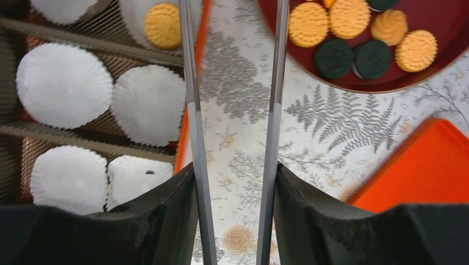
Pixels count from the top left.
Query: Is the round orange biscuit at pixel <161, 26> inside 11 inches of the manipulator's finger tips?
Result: Yes.
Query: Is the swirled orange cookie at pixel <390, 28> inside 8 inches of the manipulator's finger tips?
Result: No.
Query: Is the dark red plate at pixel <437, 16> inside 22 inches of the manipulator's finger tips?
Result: Yes.
